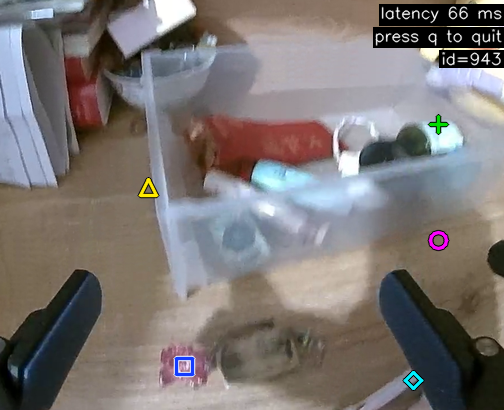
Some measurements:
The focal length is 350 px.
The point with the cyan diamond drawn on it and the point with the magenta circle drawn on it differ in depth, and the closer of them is the point with the cyan diamond drawn on it.
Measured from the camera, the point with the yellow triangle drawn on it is 25.2 cm away.
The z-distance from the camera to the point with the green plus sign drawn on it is 25.3 cm.
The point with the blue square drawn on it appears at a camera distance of 16.3 cm.
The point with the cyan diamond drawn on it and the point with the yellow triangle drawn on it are 22.1 cm apart.
